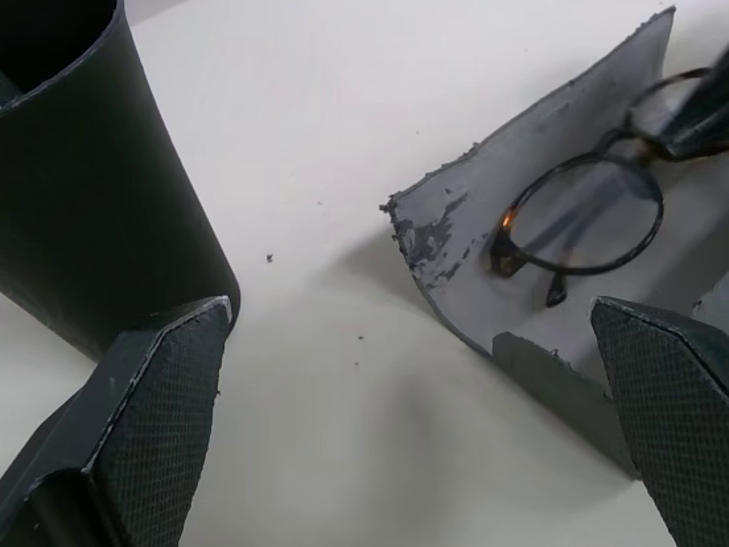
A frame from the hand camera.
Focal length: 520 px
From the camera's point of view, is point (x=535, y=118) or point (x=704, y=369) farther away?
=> point (x=535, y=118)
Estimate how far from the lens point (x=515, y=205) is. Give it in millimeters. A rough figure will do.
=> 204
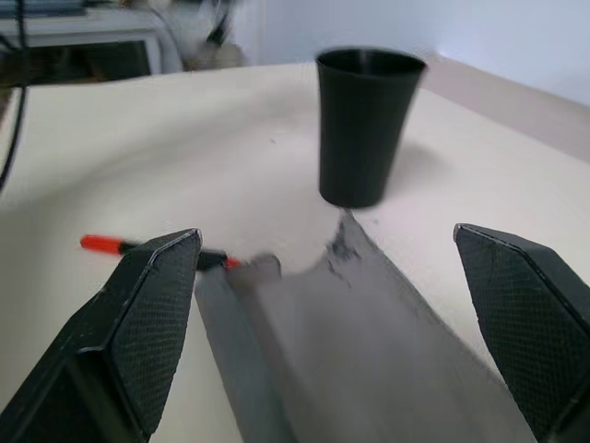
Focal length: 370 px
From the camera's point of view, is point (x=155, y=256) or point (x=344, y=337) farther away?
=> point (x=344, y=337)
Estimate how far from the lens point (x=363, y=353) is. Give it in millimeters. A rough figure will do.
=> 198
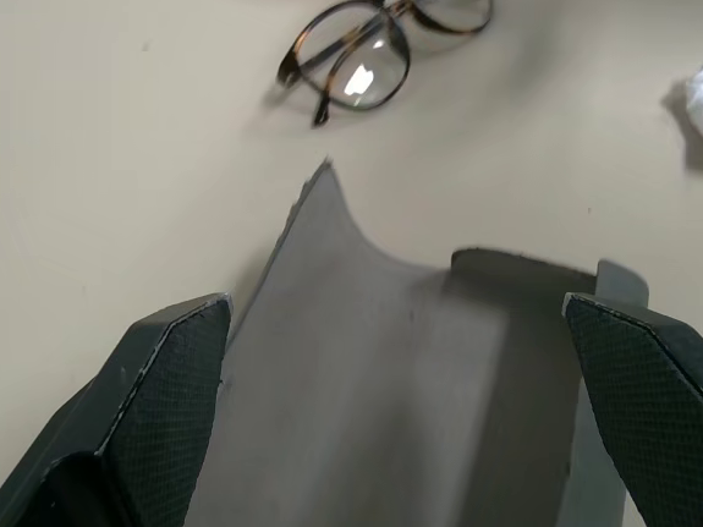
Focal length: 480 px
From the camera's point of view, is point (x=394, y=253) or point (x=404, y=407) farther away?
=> point (x=394, y=253)
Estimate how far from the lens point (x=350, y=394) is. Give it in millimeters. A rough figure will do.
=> 150
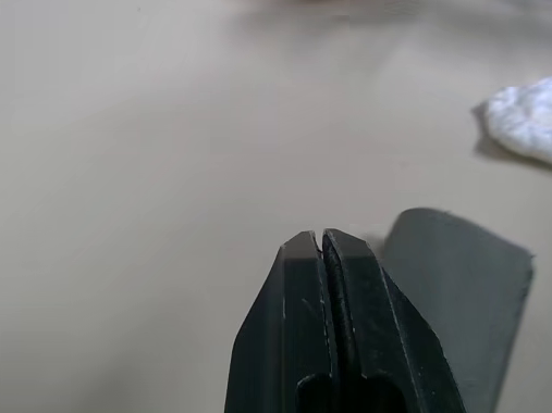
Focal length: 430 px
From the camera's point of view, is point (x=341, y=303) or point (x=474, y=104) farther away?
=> point (x=474, y=104)
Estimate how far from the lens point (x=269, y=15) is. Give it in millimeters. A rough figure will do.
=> 320
